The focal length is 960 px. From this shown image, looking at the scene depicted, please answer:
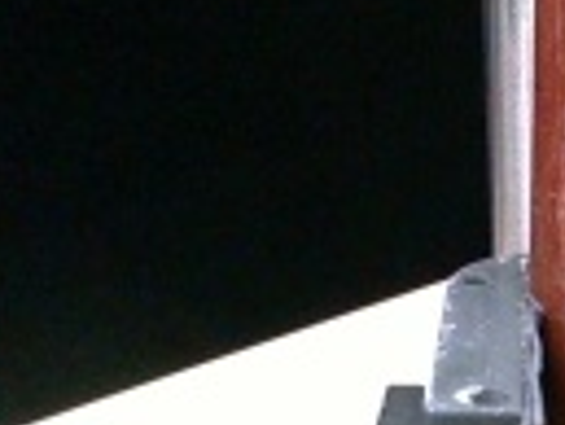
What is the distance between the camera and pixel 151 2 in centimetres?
113.2

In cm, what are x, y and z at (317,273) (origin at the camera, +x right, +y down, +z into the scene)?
(5.3, 8.5, 133.4)

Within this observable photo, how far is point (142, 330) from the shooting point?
4.176 ft

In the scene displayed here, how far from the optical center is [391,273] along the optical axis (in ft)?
4.51

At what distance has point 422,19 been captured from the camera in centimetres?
125.4

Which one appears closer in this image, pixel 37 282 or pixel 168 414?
pixel 168 414

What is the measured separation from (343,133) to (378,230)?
15.6 cm

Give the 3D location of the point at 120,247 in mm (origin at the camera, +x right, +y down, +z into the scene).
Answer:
(-185, 44, 1225)

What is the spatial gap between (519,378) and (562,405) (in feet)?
0.05

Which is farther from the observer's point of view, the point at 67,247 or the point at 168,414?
the point at 67,247

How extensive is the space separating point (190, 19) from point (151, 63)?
6.7 centimetres

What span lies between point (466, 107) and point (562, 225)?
4.168 feet

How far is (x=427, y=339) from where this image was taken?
0.64m

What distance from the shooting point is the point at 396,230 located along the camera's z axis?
135.5 centimetres

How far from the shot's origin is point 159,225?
1.23 metres

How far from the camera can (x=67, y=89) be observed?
1139mm

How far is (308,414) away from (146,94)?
0.65 m

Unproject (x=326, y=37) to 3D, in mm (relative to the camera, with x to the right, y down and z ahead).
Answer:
(60, -217, 1217)

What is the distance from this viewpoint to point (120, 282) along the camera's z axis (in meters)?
1.24

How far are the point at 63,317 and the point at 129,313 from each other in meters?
0.08
